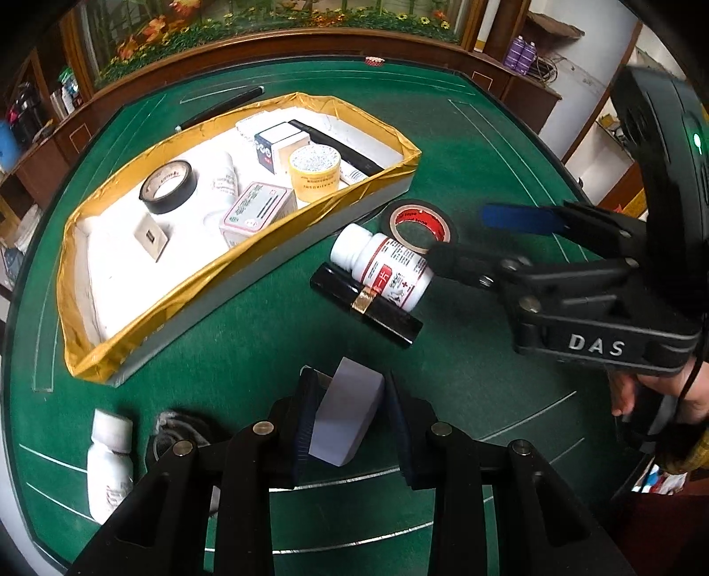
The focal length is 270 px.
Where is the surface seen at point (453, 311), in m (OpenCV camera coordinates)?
(0.073, 0.004, 0.184)

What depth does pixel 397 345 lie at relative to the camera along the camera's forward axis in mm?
171

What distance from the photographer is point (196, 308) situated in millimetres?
145

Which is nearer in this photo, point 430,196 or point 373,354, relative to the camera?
point 373,354

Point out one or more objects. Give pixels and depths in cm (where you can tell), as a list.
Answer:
- yellow tub (315, 167): 18.0 cm
- gold-rimmed tray (401, 146): 19.2 cm
- black tape roll (169, 186)
- pale block (346, 412): 10.4 cm
- labelled pill bottle (383, 266): 15.4 cm
- gold band (366, 305)

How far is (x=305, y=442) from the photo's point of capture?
81 millimetres

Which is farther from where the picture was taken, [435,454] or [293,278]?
[293,278]

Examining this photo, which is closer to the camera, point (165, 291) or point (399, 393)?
point (399, 393)

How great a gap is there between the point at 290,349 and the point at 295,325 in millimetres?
16

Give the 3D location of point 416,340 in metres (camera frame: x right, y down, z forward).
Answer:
(0.043, 0.022, 0.173)

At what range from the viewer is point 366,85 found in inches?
13.26

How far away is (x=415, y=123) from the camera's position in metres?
0.290

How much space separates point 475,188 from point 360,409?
0.828ft

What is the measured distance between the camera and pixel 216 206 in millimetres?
166

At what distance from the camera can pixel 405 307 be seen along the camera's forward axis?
16.1cm

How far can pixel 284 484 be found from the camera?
6.3 cm

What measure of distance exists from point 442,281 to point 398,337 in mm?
65

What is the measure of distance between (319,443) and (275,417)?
31 millimetres
